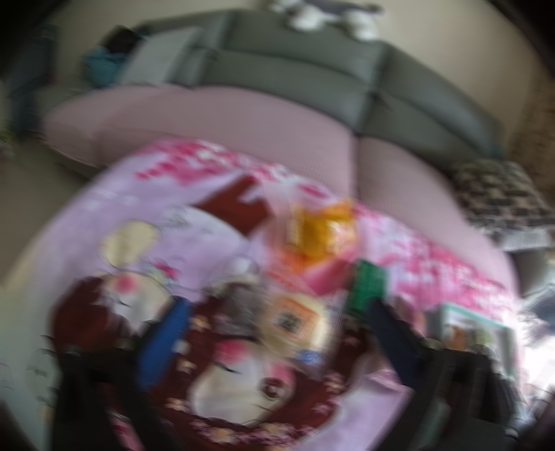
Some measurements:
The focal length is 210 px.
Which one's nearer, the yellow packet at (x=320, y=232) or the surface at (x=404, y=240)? yellow packet at (x=320, y=232)
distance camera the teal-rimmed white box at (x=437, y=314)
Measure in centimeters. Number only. 20.8
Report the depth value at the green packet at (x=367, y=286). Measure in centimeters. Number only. 21.1
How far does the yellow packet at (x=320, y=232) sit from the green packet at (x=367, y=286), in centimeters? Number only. 7.8
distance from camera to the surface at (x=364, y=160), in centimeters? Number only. 56.7
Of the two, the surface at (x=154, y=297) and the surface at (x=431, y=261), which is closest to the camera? surface at (x=154, y=297)
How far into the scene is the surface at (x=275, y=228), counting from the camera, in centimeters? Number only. 25.1
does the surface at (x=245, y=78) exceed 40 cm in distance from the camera Yes.
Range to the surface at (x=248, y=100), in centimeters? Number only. 62.1
